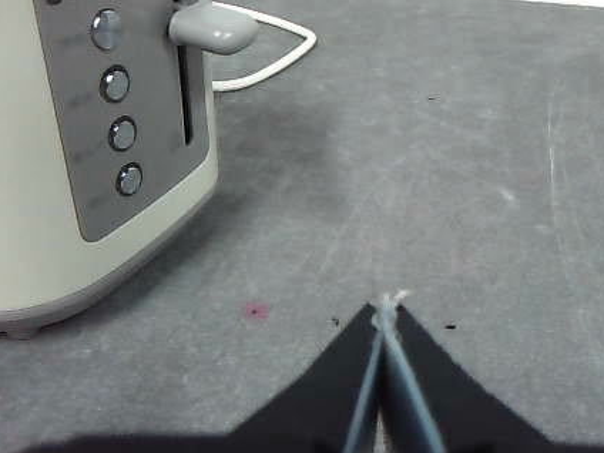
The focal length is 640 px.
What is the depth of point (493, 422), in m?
0.085
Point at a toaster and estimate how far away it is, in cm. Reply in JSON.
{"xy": [74, 23], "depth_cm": 21.4}
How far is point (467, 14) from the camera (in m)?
0.685
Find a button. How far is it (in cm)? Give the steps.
Position in the image: (106, 23)
Edge pixels: (106, 9), (106, 50)
Apparent span = 50 - 9 = 41 px
Physical span ≈ 1.4 cm
Depth = focal length · physical span / apparent span = 640 · 1.4 / 41 = 21.9 cm
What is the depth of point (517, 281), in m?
0.327
